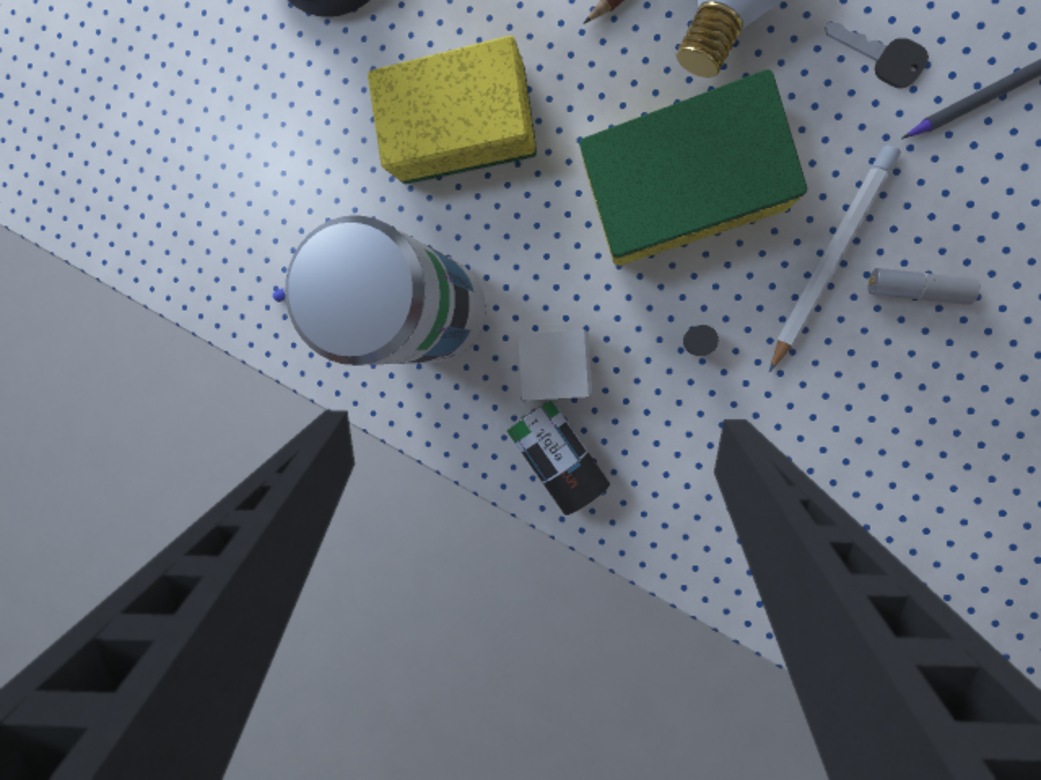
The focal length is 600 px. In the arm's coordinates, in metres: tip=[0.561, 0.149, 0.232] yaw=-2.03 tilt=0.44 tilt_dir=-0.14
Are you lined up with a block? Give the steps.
Block: pixel (555, 364)
Spot straight below the gripper: (597, 382)
Gap right in the image ≈ -0.021 m
Gap up in the image ≈ 0.012 m
Image right, in the arm's axes = (cos(yaw), sin(yaw)) = (cos(-2.03), sin(-2.03)) = (-0.443, -0.896)
Image up, in the arm's axes = (-sin(yaw), cos(yaw)) = (0.896, -0.443)
Move = gap right × image right + gap up × image up = -0.021 × (-0.443, -0.896) + 0.012 × (0.896, -0.443) = (0.020, 0.014) m
Target = tip + move = (0.561, 0.149) + (0.020, 0.014) = (0.581, 0.163) m
Length of the move = √(0.020² + 0.014²) = 0.024 m
Lined up (within 0.02 m)? 0.024 ≥ 0.02, so no
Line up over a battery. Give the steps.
Battery: pixel (558, 457)
Spot straight below the gripper: (597, 382)
Gap right in the image ≈ -0.019 m
Gap up in the image ≈ -0.041 m
Image right, in the arm's axes = (cos(yaw), sin(yaw)) = (cos(-2.03), sin(-2.03)) = (-0.443, -0.896)
Image up, in the arm's axes = (-sin(yaw), cos(yaw)) = (0.896, -0.443)
Move = gap right × image right + gap up × image up = -0.019 × (-0.443, -0.896) + (-0.041) × (0.896, -0.443) = (-0.028, 0.035) m
Target = tip + move = (0.561, 0.149) + (-0.028, 0.035) = (0.533, 0.184) m
Length of the move = √((-0.028)² + 0.035²) = 0.045 m
Already lined up (within 0.02 m)? 0.045 ≥ 0.02, so no
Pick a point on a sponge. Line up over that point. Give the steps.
Sponge: pixel (693, 168)
Spot straight below the gripper: (597, 382)
Gap right in the image ≈ 0.050 m
Gap up in the image ≈ 0.116 m
Image right, in the arm's axes = (cos(yaw), sin(yaw)) = (cos(-2.03), sin(-2.03)) = (-0.443, -0.896)
Image up, in the arm's axes = (-sin(yaw), cos(yaw)) = (0.896, -0.443)
Move = gap right × image right + gap up × image up = 0.050 × (-0.443, -0.896) + 0.116 × (0.896, -0.443) = (0.082, -0.096) m
Target = tip + move = (0.561, 0.149) + (0.082, -0.096) = (0.643, 0.053) m
Length of the move = √(0.082² + (-0.096)²) = 0.126 m
Already lined up (within 0.02 m)? 0.126 ≥ 0.02, so no
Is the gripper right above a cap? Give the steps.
Cap: pixel (700, 340)
Spot straight below the gripper: (597, 382)
Gap right in the image ≈ 0.057 m
Gap up in the image ≈ 0.026 m
Image right, in the arm's axes = (cos(yaw), sin(yaw)) = (cos(-2.03), sin(-2.03)) = (-0.443, -0.896)
Image up, in the arm's axes = (-sin(yaw), cos(yaw)) = (0.896, -0.443)
Move = gap right × image right + gap up × image up = 0.057 × (-0.443, -0.896) + 0.026 × (0.896, -0.443) = (-0.002, -0.063) m
Target = tip + move = (0.561, 0.149) + (-0.002, -0.063) = (0.559, 0.086) m
Length of the move = √((-0.002)² + (-0.063)²) = 0.063 m
Lined up (within 0.02 m)? 0.063 ≥ 0.02, so no
